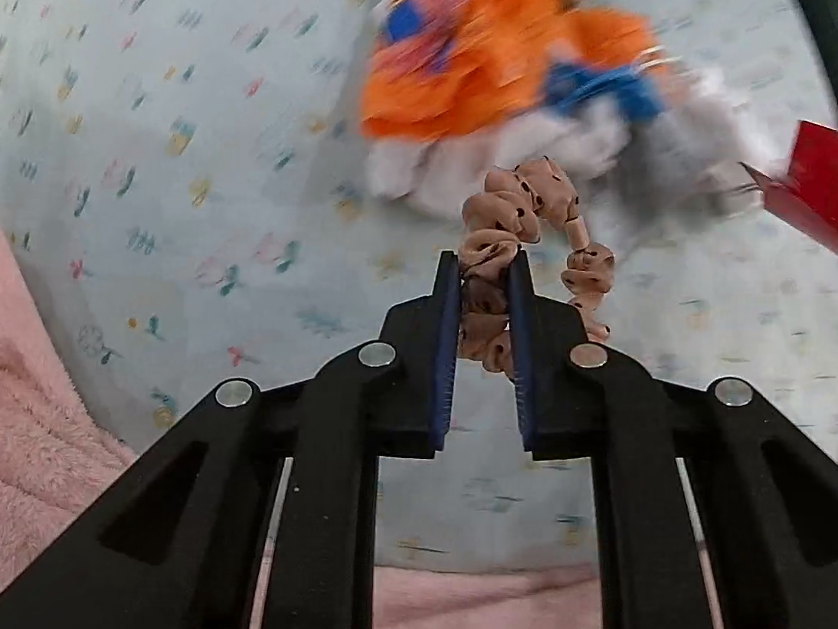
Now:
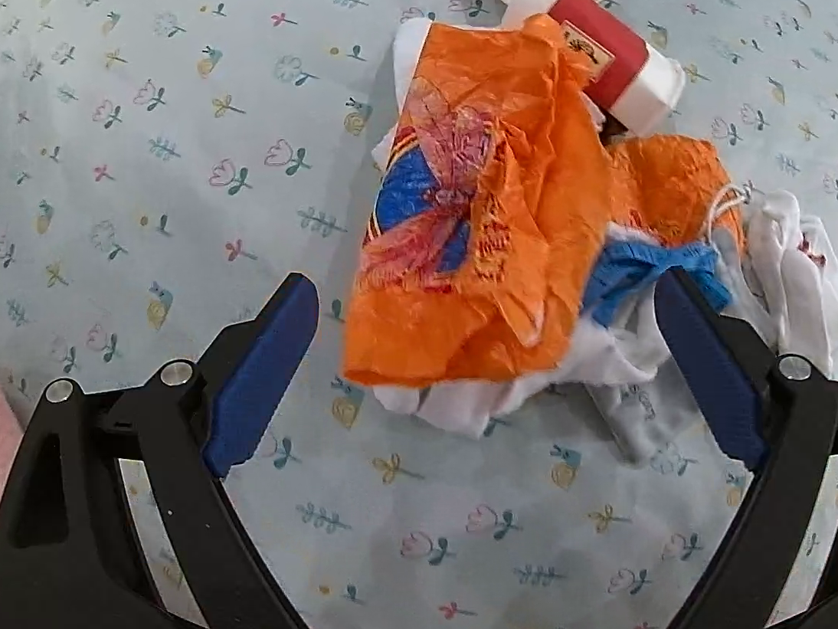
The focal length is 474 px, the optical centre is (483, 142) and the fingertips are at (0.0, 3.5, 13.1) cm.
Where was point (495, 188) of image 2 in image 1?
[475, 8]
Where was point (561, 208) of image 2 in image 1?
[522, 18]
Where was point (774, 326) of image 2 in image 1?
[704, 155]
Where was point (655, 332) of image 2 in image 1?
[602, 127]
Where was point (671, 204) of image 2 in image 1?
[608, 58]
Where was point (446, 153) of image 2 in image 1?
out of view
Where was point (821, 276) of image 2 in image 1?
[743, 124]
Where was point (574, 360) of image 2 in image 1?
[539, 138]
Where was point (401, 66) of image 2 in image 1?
out of view
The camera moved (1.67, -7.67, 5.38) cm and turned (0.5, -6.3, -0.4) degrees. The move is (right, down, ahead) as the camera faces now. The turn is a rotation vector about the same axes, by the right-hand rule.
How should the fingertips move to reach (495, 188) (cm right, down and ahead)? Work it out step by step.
Match in image 1: (475, 8)
Lens distortion: small
Corrected for the turn = (475, 8) rotated by (-0.5, 6.3, 0.4) degrees = (528, 12)
Parallax in y = 12 - 188 = -176 px
Pixels from centre = 12 - 142 = -130 px
Depth = (focal length × move down - pixels from centre × move ahead) / parallax = (474 × (-7.67) - (-130) × 5.38) / (-176) = (-3635.58 - (-699.4)) / (-176) = -2936.18 / (-176) = 16.7 cm
Right of the camera = (x - centre x) × depth / focal length = (495 - 483) × 16.7 / 474 = 0.4 cm
Down from the camera = (y - centre y) × depth / focal length = (188 - 142) × 16.7 / 474 = 1.6 cm
From the fingertips = (right, down, depth) - fingertips = (0.4, 1.6, 16.7) - (0.0, 3.5, 13.1) = (0.4, -1.9, 3.6) cm
Between the fingers? no
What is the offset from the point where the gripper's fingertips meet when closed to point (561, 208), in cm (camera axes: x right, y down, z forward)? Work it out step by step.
Match in image 1: (522, 18)
Lens distortion: small
Corrected for the turn = (522, 18) rotated by (-0.5, 6.3, 0.4) degrees = (576, 21)
Parallax in y = 21 - 208 = -187 px
Pixels from centre = 21 - 142 = -121 px
Depth = (focal length × move down - pixels from centre × move ahead) / parallax = (474 × (-7.67) - (-121) × 5.38) / (-187) = (-3635.58 - (-650.98)) / (-187) = -2984.6 / (-187) = 16.0 cm
Right of the camera = (x - centre x) × depth / focal length = (561 - 483) × 16.0 / 474 = 2.6 cm
Down from the camera = (y - centre y) × depth / focal length = (208 - 142) × 16.0 / 474 = 2.2 cm
From the fingertips = (right, down, depth) - fingertips = (2.6, 2.2, 16.0) - (0.0, 3.5, 13.1) = (2.6, -1.3, 2.9) cm
Between the fingers? no
